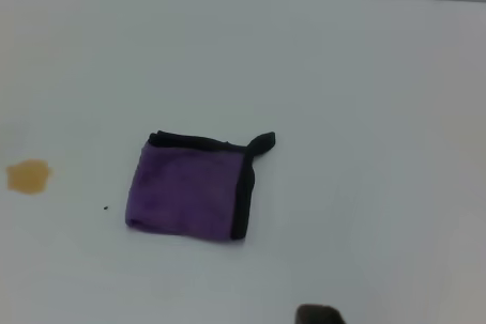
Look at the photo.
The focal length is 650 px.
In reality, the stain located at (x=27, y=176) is 1.6 in wide.
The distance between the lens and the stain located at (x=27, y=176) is 25.1 in.
